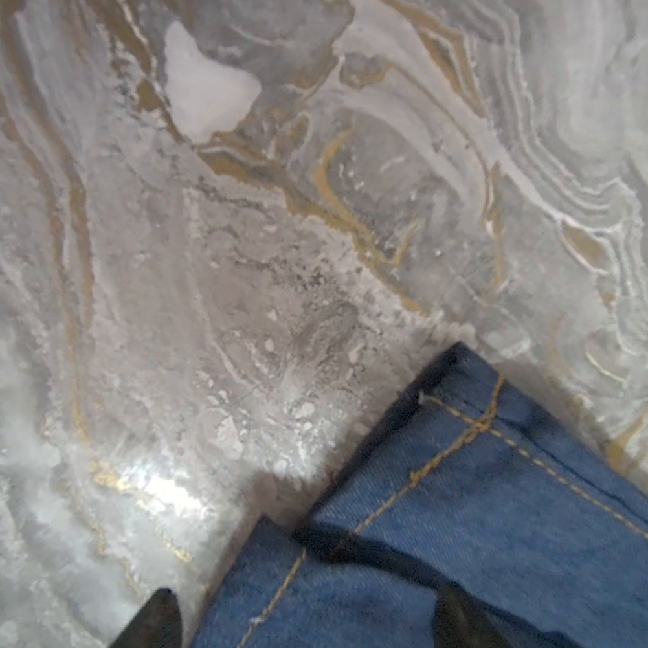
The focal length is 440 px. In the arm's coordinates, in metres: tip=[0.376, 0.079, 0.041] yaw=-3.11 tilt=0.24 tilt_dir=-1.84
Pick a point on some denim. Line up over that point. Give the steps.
Denim: pixel (472, 497)
Where the gripper would land: (301, 530)
Offset right in the image ≈ 0.047 m
Offset up in the image ≈ 0.007 m
Image right, in the arm's axes = (cos(yaw), sin(yaw)) = (cos(-3.11), sin(-3.11)) = (-1.000, -0.032)
Image up, in the arm's axes = (-sin(yaw), cos(yaw)) = (0.032, -1.000)
Move = offset right × image right + offset up × image up = 0.047 × (-1.000, -0.032) + 0.007 × (0.032, -1.000) = (-0.047, -0.009) m
Goal = tip + move = (0.376, 0.079) + (-0.047, -0.009) = (0.329, 0.070) m
Distance to move = √((-0.047)² + (-0.009)²) = 0.048 m
Lined up before moving (within 0.02 m)? 0.048 ≥ 0.02, so no
